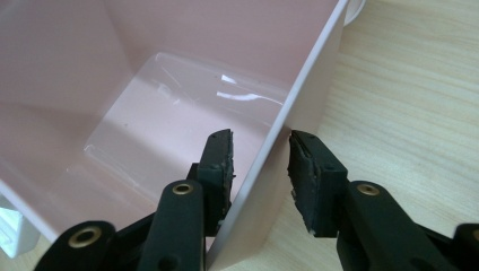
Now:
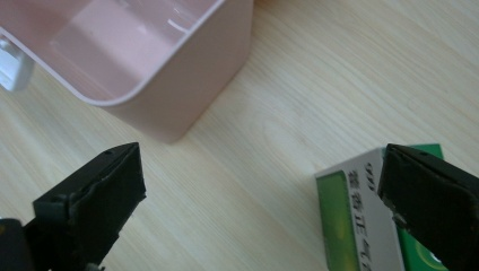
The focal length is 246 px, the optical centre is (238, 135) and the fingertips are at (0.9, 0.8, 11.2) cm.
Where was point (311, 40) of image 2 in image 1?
[398, 66]
